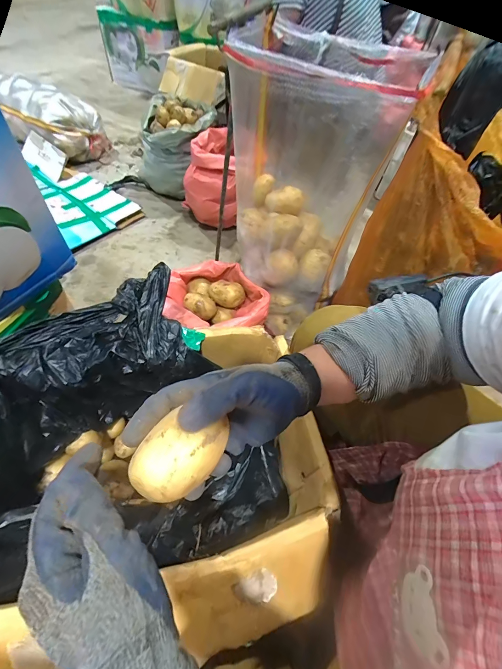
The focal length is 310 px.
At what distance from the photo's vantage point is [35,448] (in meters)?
0.499

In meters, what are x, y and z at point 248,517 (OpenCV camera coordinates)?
(-0.005, 0.319, 0.532)

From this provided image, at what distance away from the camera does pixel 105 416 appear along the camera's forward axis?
2.006 feet

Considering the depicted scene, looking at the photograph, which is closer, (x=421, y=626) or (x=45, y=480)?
(x=421, y=626)

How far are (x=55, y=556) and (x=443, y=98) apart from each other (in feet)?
1.995

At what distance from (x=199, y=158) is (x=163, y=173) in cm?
27.4

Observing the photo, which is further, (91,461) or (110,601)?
(91,461)

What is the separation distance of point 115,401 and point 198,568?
12.10 inches

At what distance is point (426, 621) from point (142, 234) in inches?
50.55

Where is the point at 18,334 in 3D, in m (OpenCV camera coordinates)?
(-0.371, 0.001, 0.485)

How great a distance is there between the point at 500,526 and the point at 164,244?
1.208 metres

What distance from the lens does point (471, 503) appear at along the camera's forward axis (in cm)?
21.0

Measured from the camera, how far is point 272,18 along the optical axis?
19.79 inches

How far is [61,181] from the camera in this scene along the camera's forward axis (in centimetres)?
130.3

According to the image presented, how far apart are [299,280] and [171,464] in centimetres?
57.0

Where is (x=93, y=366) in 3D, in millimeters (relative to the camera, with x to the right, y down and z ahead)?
(-240, 49, 464)

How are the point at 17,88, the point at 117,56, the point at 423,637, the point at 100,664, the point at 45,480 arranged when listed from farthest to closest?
the point at 117,56 → the point at 17,88 → the point at 45,480 → the point at 423,637 → the point at 100,664

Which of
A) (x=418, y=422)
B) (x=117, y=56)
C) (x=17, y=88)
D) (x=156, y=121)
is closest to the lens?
(x=418, y=422)

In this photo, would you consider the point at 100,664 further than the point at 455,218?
No

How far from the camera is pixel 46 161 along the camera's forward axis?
4.413ft

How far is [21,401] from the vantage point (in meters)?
0.483

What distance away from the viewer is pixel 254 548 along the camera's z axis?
359mm

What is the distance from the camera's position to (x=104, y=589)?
165 mm
